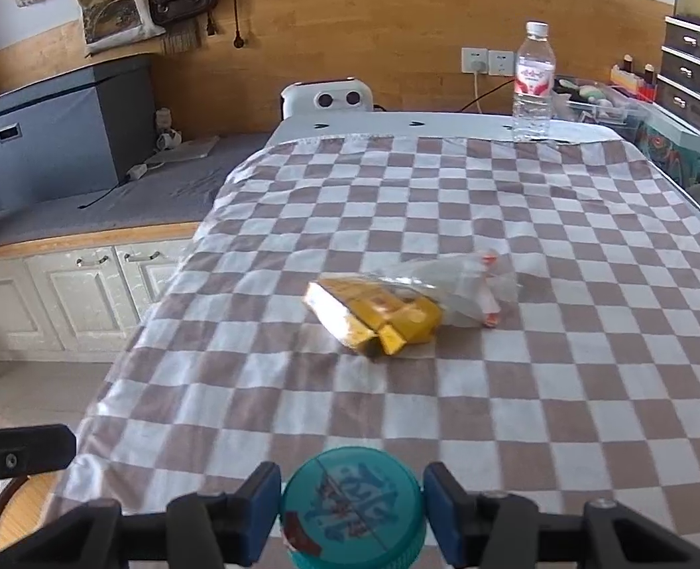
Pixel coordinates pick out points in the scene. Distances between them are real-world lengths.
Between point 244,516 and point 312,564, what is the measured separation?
2.7cm

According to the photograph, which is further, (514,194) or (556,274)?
(514,194)

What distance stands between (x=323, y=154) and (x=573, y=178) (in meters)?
0.37

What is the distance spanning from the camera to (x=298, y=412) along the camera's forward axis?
335 millimetres

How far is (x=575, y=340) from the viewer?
384 millimetres

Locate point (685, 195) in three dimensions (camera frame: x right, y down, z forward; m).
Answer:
(0.523, -0.158, 0.642)

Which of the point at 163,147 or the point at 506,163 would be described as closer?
the point at 506,163

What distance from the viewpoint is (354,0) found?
1345 mm

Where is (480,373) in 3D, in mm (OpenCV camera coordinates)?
(99, 65, 359)

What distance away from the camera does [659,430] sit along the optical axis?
0.979ft

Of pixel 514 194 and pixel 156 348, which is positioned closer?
pixel 156 348

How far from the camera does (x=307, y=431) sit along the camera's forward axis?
32.3 centimetres

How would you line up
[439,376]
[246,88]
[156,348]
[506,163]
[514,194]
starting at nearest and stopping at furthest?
[439,376]
[156,348]
[514,194]
[506,163]
[246,88]

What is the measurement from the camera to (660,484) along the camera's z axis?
0.26 meters

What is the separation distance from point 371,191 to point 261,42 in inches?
42.45

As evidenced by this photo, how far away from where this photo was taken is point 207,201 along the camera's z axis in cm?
117.3

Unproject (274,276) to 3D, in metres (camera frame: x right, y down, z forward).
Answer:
(-0.073, -0.008, 0.481)

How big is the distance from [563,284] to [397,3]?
1.25 m

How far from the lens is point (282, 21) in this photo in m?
1.39

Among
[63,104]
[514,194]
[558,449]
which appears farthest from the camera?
[63,104]

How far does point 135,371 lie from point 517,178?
545 millimetres

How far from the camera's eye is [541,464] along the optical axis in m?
0.29

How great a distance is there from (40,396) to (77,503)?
139.8cm
